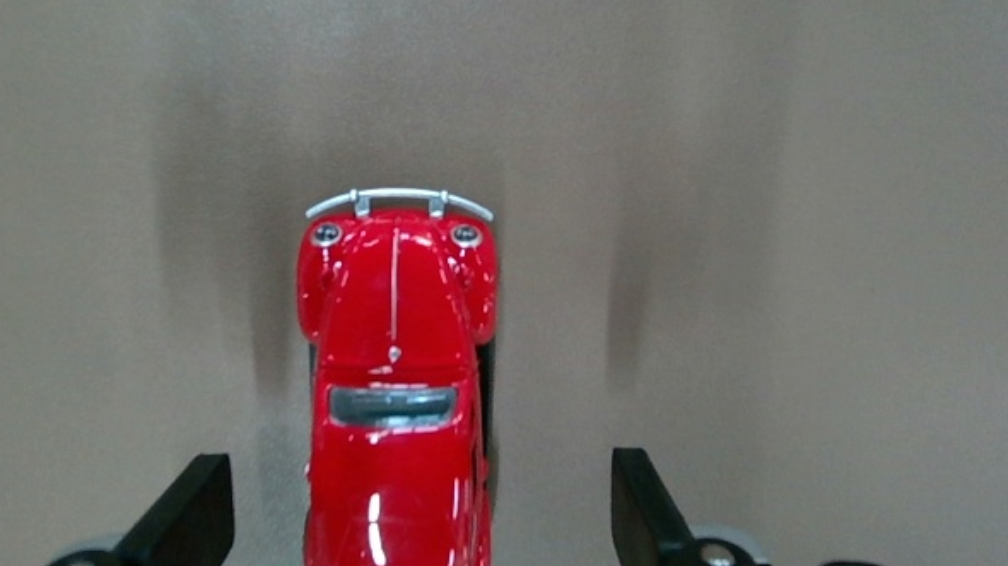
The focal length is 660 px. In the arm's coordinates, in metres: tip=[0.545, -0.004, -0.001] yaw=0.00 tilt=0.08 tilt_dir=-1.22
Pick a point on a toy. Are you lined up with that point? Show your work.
Toy: pixel (395, 277)
Spot straight below the gripper: (425, 466)
Offset right in the picture ≈ -0.005 m
Offset up in the picture ≈ 0.052 m
Picture right, in the arm's axes = (cos(yaw), sin(yaw)) = (cos(0.00), sin(0.00)) = (1.000, 0.000)
Picture up, in the arm's axes = (-sin(yaw), cos(yaw)) = (0.000, 1.000)
Move = offset right × picture right + offset up × picture up = -0.005 × (1.000, 0.000) + 0.052 × (0.000, 1.000) = (-0.005, 0.052) m
Target = tip + move = (0.545, -0.004) + (-0.005, 0.052) = (0.540, 0.048) m
Length of the move = √((-0.005)² + 0.052²) = 0.052 m
Lined up (within 0.02 m)? 0.052 ≥ 0.02, so no
